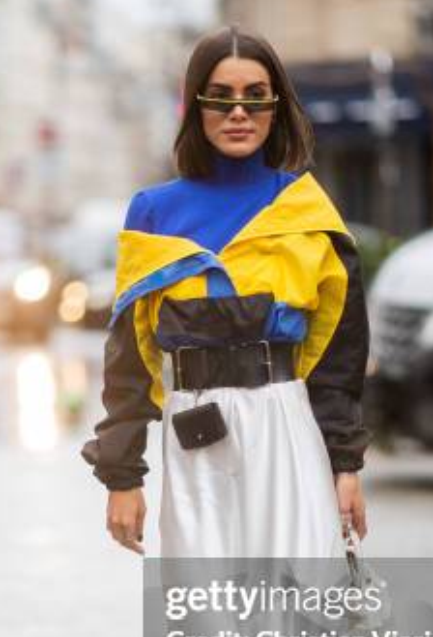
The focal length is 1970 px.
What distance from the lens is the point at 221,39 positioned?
4016 millimetres

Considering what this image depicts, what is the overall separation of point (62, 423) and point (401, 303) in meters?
5.18

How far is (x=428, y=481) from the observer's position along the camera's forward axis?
1143 centimetres

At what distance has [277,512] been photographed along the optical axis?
3.88 m

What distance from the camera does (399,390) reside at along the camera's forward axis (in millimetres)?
10748

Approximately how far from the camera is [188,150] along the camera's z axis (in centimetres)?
404

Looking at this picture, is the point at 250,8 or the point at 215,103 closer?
the point at 215,103

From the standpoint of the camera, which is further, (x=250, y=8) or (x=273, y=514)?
(x=250, y=8)

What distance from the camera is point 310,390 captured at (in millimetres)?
4098

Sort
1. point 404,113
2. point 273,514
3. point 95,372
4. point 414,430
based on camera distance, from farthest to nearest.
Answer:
point 404,113 > point 95,372 > point 414,430 > point 273,514

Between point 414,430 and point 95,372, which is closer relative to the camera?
point 414,430

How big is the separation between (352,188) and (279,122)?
1269 inches

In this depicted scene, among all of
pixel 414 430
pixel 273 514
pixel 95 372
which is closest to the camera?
pixel 273 514

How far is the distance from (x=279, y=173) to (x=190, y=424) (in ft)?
1.83

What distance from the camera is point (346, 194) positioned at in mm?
36181

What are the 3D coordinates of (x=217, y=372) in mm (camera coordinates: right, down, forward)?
(2, 108, 3955)

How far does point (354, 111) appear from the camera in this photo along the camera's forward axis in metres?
33.3

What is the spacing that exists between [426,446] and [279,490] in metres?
7.06

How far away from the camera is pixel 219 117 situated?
13.1 ft

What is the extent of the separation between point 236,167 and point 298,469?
0.63m

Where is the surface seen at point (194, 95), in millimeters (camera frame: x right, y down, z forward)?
(-45, -447, 3999)

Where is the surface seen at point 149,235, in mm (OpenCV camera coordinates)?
(-134, -167, 3983)

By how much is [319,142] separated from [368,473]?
21.9m
